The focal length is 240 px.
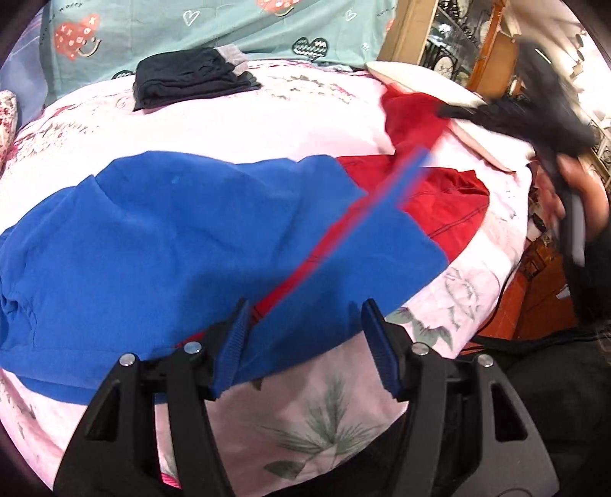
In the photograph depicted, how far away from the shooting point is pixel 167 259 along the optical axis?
0.417ft

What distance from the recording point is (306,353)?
11.6 centimetres

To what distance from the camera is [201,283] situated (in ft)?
0.410

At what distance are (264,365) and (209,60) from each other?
48.1 cm

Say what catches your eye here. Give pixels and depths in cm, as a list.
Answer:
- blue cloth (172, 237): 13.7 cm

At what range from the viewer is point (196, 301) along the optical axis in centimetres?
11.8

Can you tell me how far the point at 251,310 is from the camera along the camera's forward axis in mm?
122

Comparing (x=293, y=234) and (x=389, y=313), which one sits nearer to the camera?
(x=389, y=313)

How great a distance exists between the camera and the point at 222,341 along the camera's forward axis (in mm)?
81

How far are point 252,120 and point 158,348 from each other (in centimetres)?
32.3

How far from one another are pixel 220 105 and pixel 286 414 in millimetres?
421

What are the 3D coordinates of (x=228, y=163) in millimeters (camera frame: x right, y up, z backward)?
(-61, 62, -169)

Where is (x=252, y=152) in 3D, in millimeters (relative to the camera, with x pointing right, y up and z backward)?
(-63, 106, -257)

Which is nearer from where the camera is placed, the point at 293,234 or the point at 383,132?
the point at 293,234

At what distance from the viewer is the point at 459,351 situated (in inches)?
5.13

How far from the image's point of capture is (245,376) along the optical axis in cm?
10.2

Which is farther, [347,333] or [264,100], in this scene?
[264,100]

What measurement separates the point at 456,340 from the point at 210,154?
0.987ft
